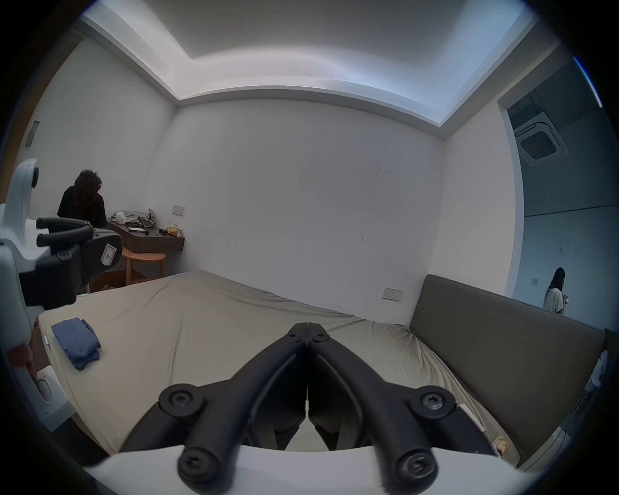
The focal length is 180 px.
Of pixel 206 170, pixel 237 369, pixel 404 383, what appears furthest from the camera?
pixel 206 170

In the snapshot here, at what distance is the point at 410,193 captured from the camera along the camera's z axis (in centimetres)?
138.1

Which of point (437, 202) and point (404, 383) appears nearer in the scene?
point (404, 383)

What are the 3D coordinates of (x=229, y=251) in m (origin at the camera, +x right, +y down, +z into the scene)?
(-0.709, 0.030, 1.517)

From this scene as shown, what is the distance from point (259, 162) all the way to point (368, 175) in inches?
37.73

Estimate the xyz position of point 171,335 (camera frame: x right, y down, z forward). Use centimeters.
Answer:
(-58.7, 37.3, 56.9)

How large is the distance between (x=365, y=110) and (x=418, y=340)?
2.05 m

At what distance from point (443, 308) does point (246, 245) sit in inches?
63.22

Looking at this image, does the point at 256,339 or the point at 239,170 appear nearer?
the point at 256,339

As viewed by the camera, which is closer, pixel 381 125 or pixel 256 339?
pixel 256 339

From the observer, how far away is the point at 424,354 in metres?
0.90

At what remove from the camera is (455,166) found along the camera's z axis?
1163 millimetres

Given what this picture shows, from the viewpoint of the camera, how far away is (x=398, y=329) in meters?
1.30

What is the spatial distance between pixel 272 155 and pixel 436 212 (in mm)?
1549

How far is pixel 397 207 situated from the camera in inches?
54.91

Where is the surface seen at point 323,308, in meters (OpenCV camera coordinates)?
(0.113, 0.501, 1.443)

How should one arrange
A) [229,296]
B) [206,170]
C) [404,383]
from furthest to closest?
[206,170] → [229,296] → [404,383]

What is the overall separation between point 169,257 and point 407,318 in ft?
7.99

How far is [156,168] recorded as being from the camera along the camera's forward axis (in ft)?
5.21

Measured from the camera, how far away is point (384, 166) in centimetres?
139.5

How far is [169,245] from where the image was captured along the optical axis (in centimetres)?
136.4

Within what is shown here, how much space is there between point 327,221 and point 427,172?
106.1cm

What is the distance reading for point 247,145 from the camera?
1485 mm
